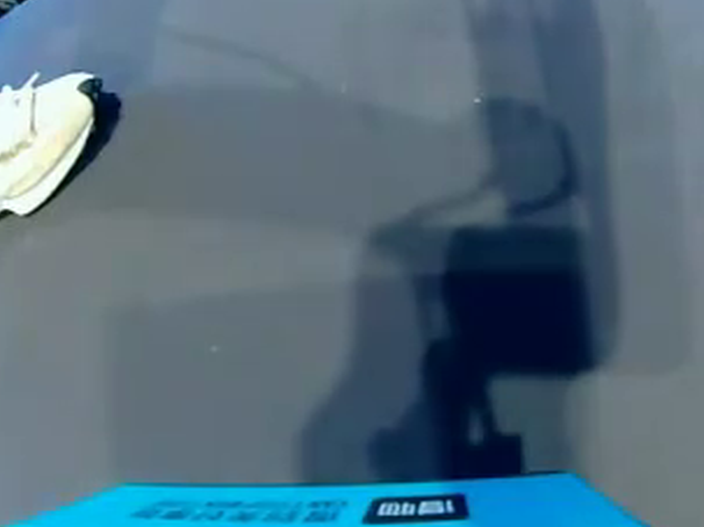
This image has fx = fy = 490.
In three-dimensional space, how far apart are the spot at pixel (602, 184) and the spot at pixel (70, 249) (mm)? Return JSON.
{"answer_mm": 459}
Please estimate how far the spot at pixel (626, 488) lies from the spot at pixel (537, 293). (in mm) Return JSON.
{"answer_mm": 158}
whats closer to the camera the spot at pixel (70, 249) or the spot at pixel (626, 488)
Return JSON.
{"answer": "spot at pixel (626, 488)"}
Give the depth of the spot at pixel (537, 293) relative to the camera. (in mm) Return JSON.
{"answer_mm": 326}
Distance of the spot at pixel (507, 432) from the lens (mm)? Return JSON.
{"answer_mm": 308}
